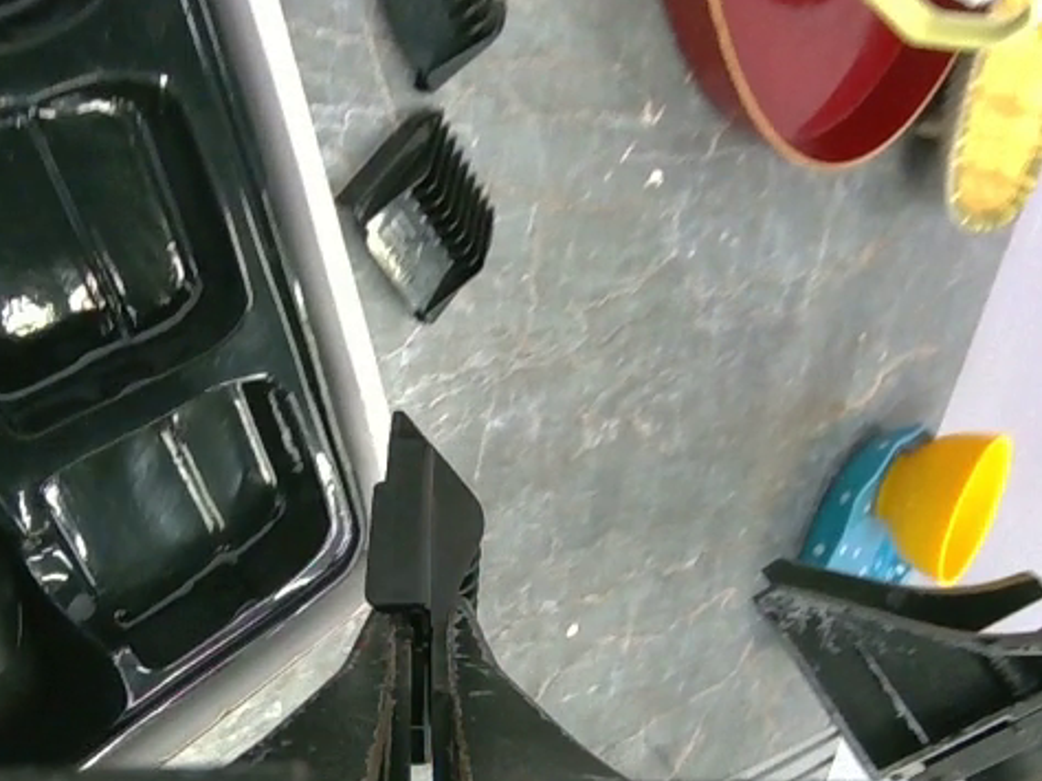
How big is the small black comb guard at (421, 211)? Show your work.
Actual size ≈ 4.7 cm
Endpoints: (383, 146), (464, 282)
Apparent size = √((464 − 383)² + (282 − 146)²) = 158 px
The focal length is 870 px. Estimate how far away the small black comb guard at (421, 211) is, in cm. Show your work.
Depth = focal length × actual size / apparent size = 870 × 4.7 / 158 = 25.9 cm
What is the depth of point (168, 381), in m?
0.174
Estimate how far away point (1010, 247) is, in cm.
68.7
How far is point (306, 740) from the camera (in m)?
0.084
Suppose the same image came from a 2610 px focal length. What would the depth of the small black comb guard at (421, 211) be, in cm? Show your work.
Depth = focal length × actual size / apparent size = 2610 × 4.7 / 158 = 77.6 cm
